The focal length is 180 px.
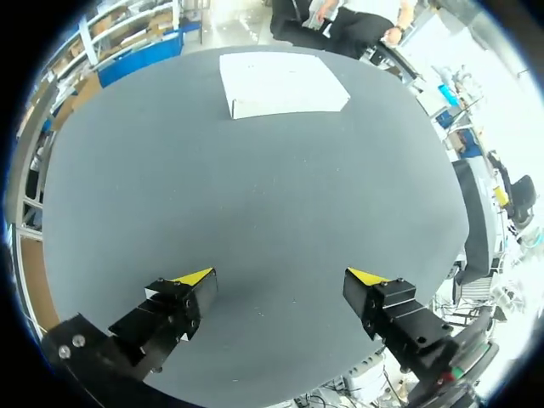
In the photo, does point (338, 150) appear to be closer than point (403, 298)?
No

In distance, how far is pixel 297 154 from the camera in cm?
24.7

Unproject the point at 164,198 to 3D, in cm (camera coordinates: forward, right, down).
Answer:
(19.2, -14.5, -1.5)

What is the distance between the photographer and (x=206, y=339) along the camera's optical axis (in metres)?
0.163

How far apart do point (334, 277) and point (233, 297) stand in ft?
0.429

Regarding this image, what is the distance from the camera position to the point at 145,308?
0.173 ft

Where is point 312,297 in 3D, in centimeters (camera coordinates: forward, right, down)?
(20.6, 4.1, 11.0)

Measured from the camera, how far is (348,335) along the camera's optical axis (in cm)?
20.1

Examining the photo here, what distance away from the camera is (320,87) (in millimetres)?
246

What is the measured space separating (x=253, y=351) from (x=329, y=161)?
0.941ft

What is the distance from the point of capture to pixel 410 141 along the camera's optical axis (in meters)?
0.341

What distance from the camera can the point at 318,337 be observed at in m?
0.193

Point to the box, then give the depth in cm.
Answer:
[280, 82], 22.9 cm

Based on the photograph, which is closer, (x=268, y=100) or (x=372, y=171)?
(x=268, y=100)

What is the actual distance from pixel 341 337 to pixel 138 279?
28.5 cm

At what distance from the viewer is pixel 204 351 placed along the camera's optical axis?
15.7cm

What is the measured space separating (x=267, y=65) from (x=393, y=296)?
13.66 inches

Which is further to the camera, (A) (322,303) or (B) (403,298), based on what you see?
(A) (322,303)
